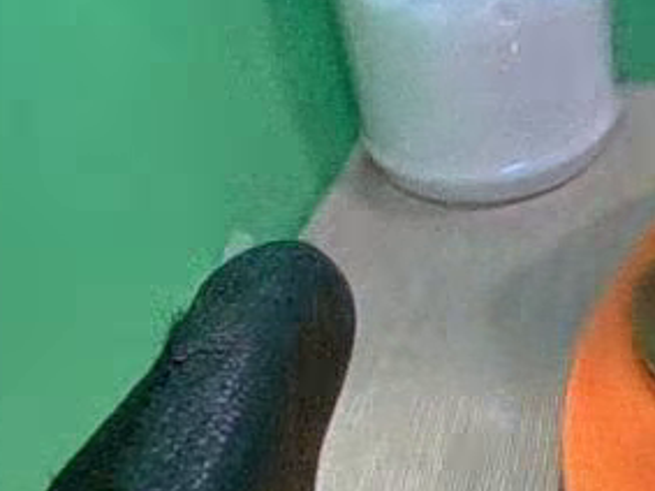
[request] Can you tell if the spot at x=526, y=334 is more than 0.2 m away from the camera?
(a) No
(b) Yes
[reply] b
